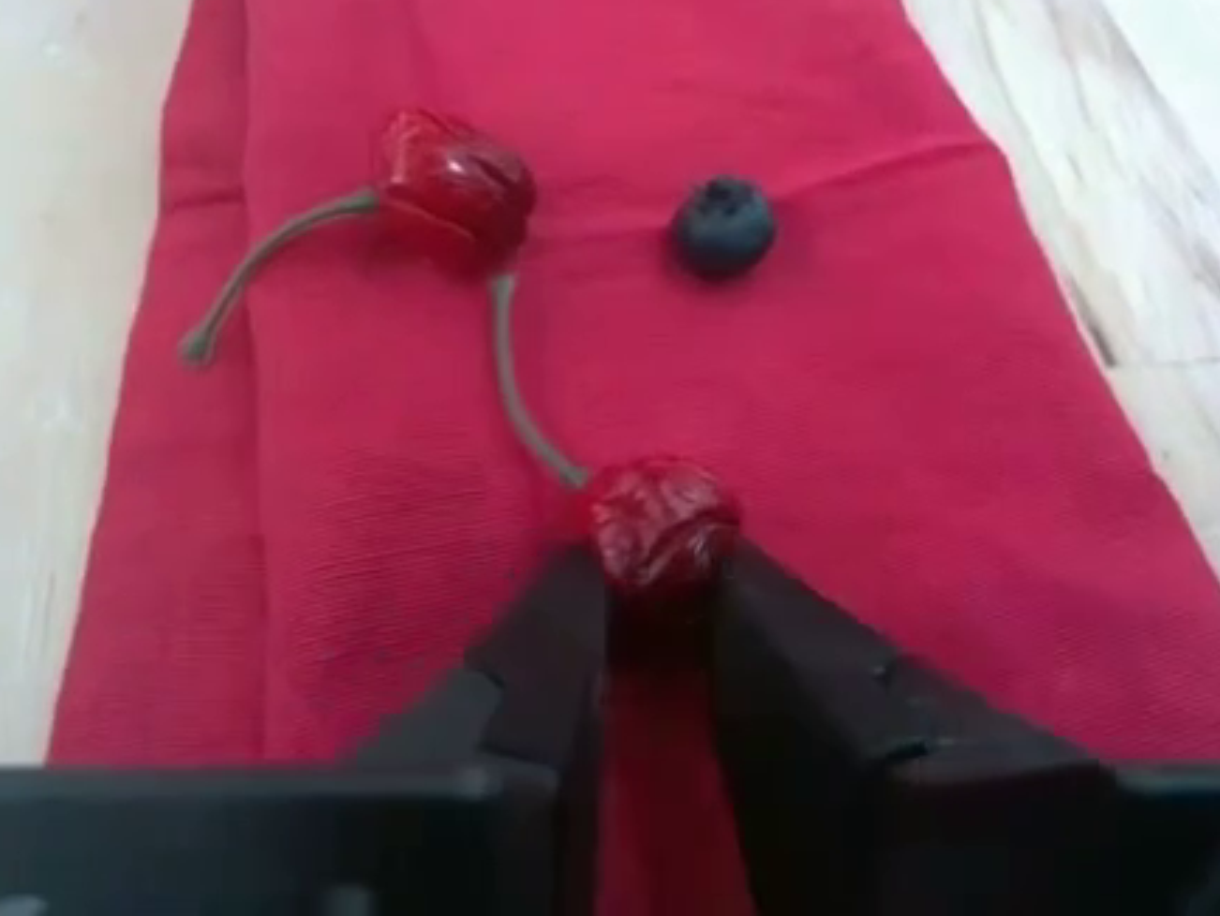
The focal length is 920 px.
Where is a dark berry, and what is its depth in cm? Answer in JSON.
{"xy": [723, 223], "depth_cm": 13.1}
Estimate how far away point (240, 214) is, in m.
0.136
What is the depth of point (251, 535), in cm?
11.2
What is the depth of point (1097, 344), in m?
0.142
